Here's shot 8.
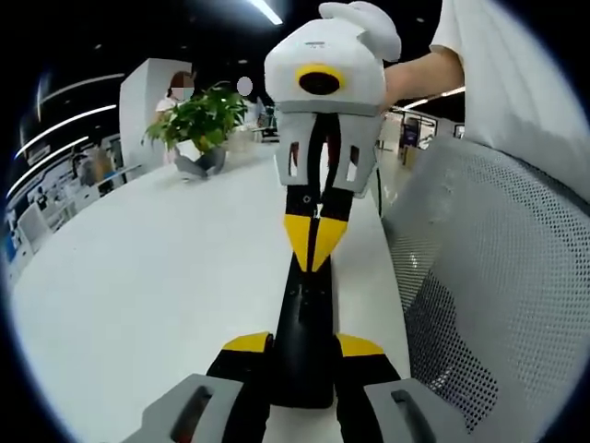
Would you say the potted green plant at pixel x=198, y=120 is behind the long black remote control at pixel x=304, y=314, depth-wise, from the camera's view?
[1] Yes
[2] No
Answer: 1
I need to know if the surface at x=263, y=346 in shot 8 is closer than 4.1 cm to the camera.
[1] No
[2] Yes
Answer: 1
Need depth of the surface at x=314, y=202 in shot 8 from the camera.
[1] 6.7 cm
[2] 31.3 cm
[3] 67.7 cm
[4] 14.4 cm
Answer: 4
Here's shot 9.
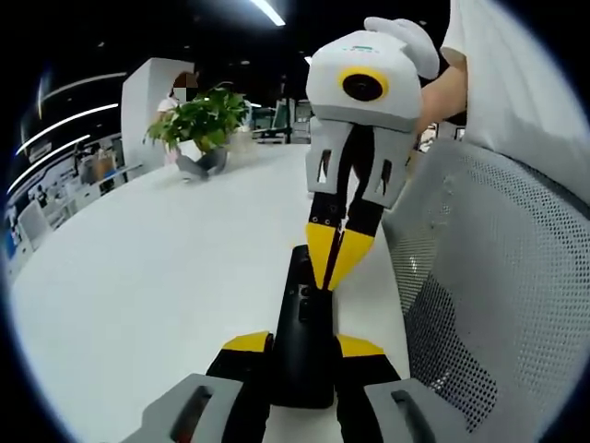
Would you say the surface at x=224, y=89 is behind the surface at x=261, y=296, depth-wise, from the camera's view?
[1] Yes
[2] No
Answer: 1
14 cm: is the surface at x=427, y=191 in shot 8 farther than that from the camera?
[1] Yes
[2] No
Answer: 1
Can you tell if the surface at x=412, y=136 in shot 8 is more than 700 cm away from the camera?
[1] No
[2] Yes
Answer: 1
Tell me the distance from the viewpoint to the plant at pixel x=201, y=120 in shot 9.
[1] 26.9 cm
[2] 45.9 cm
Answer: 2
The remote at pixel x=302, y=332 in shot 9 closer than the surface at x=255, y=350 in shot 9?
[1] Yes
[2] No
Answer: 2
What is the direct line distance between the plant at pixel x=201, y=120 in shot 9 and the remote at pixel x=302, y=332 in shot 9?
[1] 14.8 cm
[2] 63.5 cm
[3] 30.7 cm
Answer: 2
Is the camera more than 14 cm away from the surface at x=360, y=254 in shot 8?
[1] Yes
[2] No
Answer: 1
